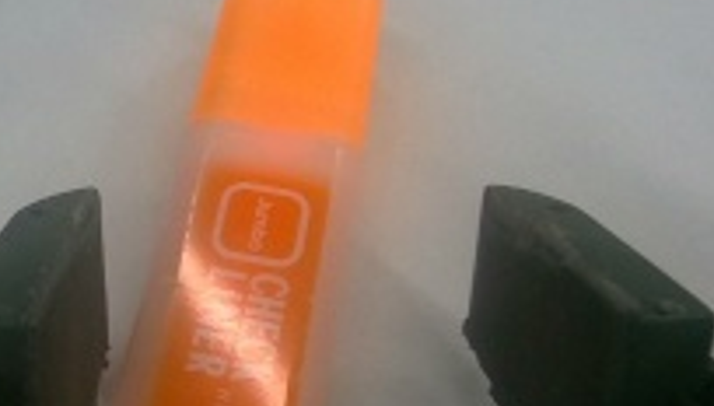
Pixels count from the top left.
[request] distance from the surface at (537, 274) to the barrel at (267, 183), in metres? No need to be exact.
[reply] 0.04
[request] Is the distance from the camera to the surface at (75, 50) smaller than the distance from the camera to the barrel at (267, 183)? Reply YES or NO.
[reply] NO
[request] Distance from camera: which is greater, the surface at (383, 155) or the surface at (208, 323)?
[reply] surface at (383, 155)
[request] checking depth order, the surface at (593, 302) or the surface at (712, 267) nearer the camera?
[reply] surface at (593, 302)
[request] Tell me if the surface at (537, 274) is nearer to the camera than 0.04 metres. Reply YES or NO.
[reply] NO
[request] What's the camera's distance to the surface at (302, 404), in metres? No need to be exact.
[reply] 0.09
